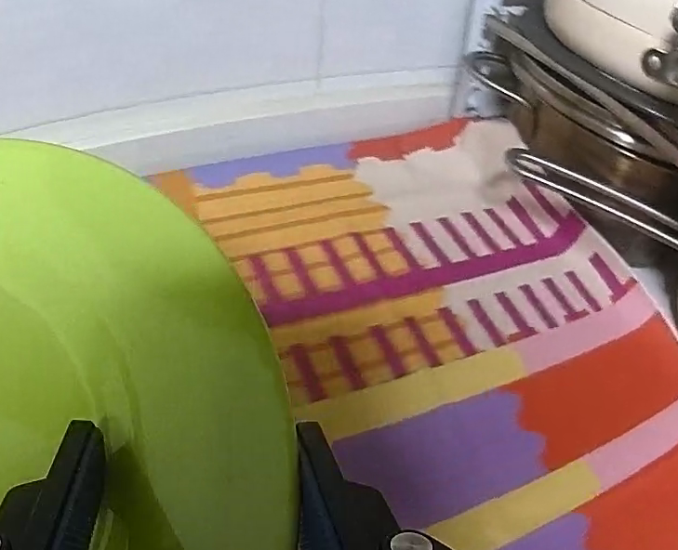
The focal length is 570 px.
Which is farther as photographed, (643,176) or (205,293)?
(643,176)

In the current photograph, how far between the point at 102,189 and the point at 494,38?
389 millimetres

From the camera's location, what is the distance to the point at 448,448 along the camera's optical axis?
287 mm

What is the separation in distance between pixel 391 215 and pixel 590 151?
154mm

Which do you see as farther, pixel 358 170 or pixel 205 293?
pixel 358 170

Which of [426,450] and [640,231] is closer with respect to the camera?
[426,450]

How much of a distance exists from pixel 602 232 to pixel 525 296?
3.32 inches

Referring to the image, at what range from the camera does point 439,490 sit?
270 mm

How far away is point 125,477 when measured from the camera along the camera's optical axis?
105 mm

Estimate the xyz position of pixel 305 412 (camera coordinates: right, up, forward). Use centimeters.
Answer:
(-1.6, -7.1, 29.2)

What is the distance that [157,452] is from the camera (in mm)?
107

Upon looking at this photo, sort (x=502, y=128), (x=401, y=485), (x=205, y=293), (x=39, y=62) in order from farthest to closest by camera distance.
(x=502, y=128) → (x=39, y=62) → (x=401, y=485) → (x=205, y=293)

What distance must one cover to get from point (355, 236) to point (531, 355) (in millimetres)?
142

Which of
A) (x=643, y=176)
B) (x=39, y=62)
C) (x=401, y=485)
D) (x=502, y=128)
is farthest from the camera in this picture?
(x=502, y=128)

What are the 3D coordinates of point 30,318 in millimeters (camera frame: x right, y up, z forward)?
(-78, -11, 132)

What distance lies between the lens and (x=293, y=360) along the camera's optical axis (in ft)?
1.03

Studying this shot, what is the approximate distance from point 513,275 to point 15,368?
0.33m

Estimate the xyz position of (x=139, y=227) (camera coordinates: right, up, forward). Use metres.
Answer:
(-0.048, 0.012, 0.133)

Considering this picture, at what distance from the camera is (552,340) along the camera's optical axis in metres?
0.35

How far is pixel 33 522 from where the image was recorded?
7.3 centimetres

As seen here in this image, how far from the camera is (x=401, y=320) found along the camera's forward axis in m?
0.34

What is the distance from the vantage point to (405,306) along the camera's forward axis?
355mm

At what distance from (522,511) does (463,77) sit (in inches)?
13.74
